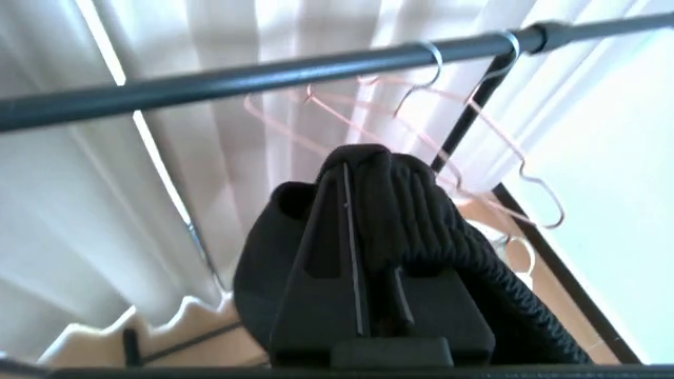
(1) Camera-to-point <548, 216> range in cm? Tell me briefly.
Solution: Measured from the camera, point <548, 216> is 159.4 cm away.
(2) Report the depth value at point <433, 137>. Report lengths in cm. Tell me briefly.
Solution: Point <433, 137> sits 110.4 cm from the camera.
(3) I'd like the distance from the camera to point <163, 222>. Report lengths in cm. Tell me briefly.
Solution: Point <163, 222> has a depth from the camera of 87.1 cm.
(4) Which is farther away in this picture, point <143, 165> or point <21, 38>? Use a full sentence.
Solution: Comparing point <21, 38> and point <143, 165>, the more distant object is point <143, 165>.
(5) What is the distance between point <163, 222> and point <143, 165>, measured point to point in cm? Tell me briefly.
Solution: The 3D distance between point <163, 222> and point <143, 165> comes to 23.6 cm.
(6) How far is point <244, 115> from where the picture was taken in cm? Use a full sentence.
Solution: From where the picture was taken, point <244, 115> is about 71.2 cm away.
(7) Estimate the camera's range to point <42, 171>. Report lengths in cm. Tell me briefly.
Solution: The camera's distance to point <42, 171> comes out to 61.1 cm.
